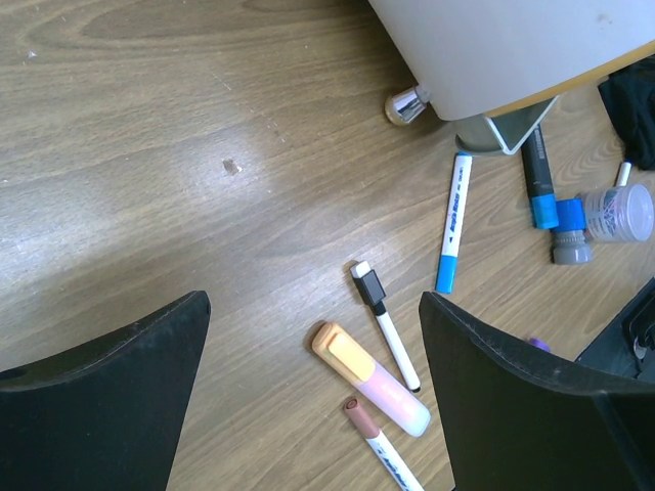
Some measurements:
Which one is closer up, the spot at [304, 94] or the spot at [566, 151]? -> spot at [304, 94]
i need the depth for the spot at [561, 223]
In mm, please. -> 395
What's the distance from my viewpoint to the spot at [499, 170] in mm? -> 373
